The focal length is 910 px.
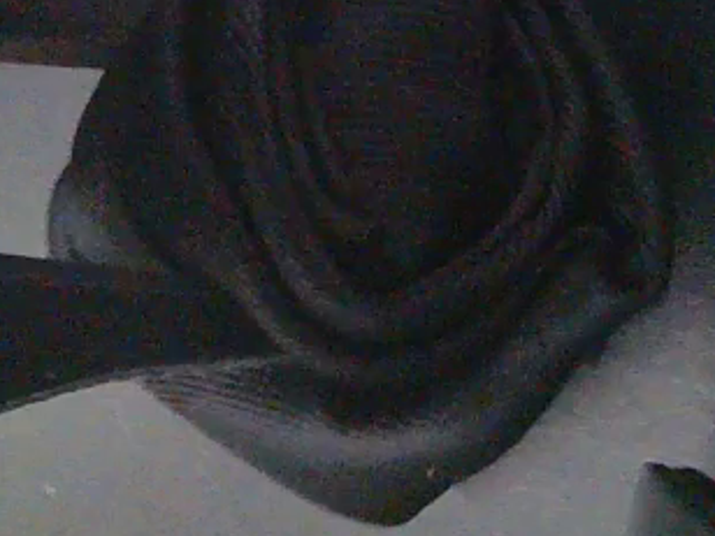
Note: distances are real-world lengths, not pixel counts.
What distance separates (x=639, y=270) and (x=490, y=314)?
1.5 cm

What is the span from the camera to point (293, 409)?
10.3 centimetres

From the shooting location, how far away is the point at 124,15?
127mm

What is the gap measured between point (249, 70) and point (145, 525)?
142 millimetres

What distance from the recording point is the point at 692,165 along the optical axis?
0.332 feet

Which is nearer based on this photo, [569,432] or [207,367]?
[207,367]

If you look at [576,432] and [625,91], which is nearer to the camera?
[625,91]

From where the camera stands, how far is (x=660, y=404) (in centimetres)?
11.1

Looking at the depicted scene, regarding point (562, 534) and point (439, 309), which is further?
point (562, 534)

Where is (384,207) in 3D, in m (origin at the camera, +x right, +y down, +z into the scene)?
(0.003, -0.006, 0.093)

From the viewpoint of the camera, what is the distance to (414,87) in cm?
9.3

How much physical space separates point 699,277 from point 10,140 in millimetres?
163

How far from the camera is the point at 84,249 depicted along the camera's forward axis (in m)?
0.108

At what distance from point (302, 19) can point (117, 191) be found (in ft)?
0.090

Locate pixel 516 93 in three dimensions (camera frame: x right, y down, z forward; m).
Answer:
(0.017, -0.019, 0.099)

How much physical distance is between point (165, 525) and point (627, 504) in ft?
0.372

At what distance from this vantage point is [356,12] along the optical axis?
92mm

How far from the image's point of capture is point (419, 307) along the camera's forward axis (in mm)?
92

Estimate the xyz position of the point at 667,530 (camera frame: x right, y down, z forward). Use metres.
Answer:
(0.030, 0.025, 0.093)

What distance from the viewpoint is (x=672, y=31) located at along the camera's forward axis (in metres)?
0.099

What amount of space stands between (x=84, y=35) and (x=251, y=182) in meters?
0.051
